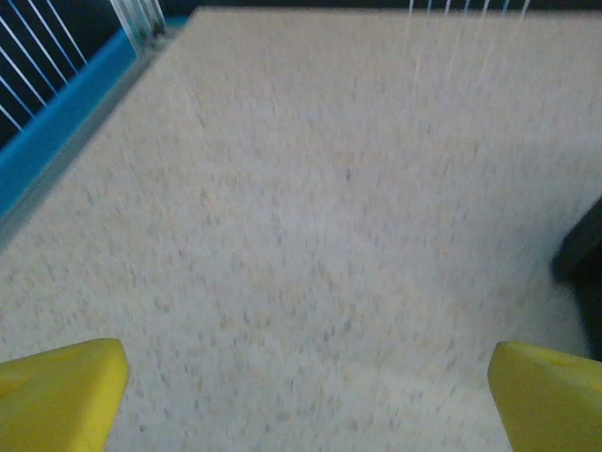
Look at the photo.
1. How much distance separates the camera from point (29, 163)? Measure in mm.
346 mm
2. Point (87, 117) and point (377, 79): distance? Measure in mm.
312 mm
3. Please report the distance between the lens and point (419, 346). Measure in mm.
186 mm
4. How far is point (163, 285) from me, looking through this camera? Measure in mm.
221 mm
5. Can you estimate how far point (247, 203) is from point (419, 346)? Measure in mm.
140 mm
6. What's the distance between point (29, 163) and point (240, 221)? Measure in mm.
248 mm
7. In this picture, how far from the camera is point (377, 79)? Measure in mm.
323 mm
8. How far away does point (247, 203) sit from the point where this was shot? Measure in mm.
253 mm
